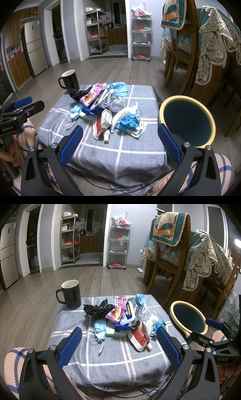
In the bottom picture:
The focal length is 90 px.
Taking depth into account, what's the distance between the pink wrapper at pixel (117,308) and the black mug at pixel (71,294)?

My estimate is 8.0 inches.

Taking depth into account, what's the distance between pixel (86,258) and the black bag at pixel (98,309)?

My estimate is 108.6 inches.

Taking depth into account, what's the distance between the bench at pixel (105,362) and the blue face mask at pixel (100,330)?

My estimate is 4.4 inches.

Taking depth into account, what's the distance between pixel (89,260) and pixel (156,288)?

My estimate is 73.9 inches.

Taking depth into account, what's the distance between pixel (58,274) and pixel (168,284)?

My estimate is 78.0 inches.

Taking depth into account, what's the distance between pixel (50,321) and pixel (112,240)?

My estimate is 60.5 inches.

